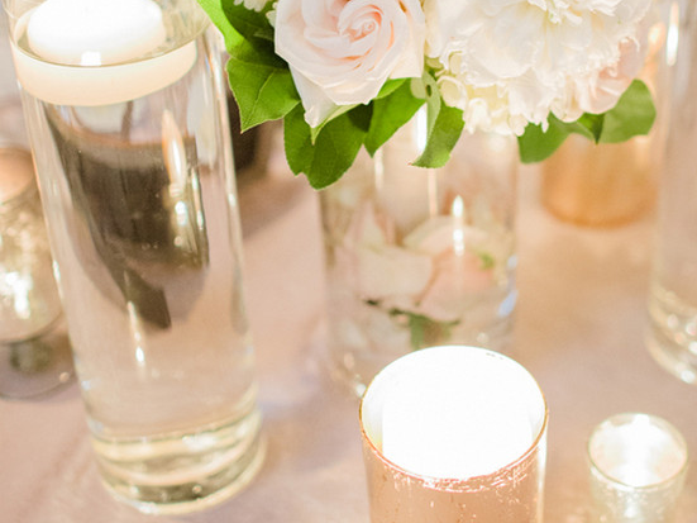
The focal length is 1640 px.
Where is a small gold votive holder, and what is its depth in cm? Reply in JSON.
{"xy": [457, 505], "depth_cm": 72.3}
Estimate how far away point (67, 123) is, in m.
0.80
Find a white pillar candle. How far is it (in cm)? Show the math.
Pixel: (458, 415)
Endpoints: (382, 429), (536, 400)
Size in the image = √((536 − 382)² + (429 − 400)²) = 157 px
True size ≈ 7.7 cm
Distance = focal length × true size ÷ size in the image = 1640 × 7.7 ÷ 157 = 80.4 cm
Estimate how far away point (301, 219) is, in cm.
108.3
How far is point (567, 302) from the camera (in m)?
1.01
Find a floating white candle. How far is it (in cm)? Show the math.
Pixel: (98, 47)
Endpoints: (12, 47), (194, 47)
Size in the image = 194 − 12 = 182 px
True size ≈ 8.7 cm
Distance = focal length × true size ÷ size in the image = 1640 × 8.7 ÷ 182 = 78.4 cm
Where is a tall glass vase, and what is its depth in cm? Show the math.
Pixel: (419, 252)
Endpoints: (356, 391), (477, 133)
Size in the image = √((477 − 356)² + (391 − 133)²) = 285 px
True size ≈ 15.6 cm
Distance = focal length × true size ÷ size in the image = 1640 × 15.6 ÷ 285 = 89.8 cm
